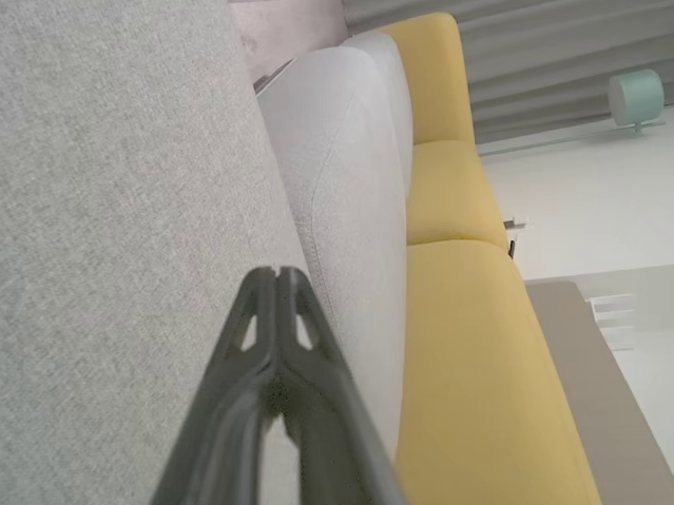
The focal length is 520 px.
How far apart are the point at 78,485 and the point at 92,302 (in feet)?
0.175

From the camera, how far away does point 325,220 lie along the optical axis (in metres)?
0.649

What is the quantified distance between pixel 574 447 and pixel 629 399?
0.539 metres

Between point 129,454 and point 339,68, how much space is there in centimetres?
115.6

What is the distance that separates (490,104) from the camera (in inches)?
140.49

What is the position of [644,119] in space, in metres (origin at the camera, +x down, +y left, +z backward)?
(-0.737, -1.685, -3.010)

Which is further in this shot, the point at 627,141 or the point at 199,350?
the point at 627,141

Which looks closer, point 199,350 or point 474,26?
point 199,350

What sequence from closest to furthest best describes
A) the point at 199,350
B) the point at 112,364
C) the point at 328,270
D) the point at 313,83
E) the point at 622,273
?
the point at 112,364 → the point at 199,350 → the point at 328,270 → the point at 313,83 → the point at 622,273

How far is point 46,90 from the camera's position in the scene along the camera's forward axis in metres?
0.147

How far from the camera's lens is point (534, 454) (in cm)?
94.9

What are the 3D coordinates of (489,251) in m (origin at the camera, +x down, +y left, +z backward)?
(-0.006, -0.467, -1.669)

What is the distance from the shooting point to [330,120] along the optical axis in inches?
34.38

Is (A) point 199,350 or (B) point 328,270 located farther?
(B) point 328,270

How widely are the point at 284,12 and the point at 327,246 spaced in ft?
5.130

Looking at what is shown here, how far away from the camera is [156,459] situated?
175 millimetres

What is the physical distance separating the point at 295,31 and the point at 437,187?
85.2 centimetres

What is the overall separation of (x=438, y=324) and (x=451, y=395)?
0.871 feet

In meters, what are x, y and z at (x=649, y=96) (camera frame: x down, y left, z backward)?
(-0.841, -1.663, -2.925)

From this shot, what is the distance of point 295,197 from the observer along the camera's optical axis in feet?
2.098

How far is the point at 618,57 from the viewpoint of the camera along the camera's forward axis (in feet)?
11.036

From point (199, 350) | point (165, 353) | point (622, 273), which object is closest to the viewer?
point (165, 353)

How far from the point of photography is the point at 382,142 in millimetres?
1150
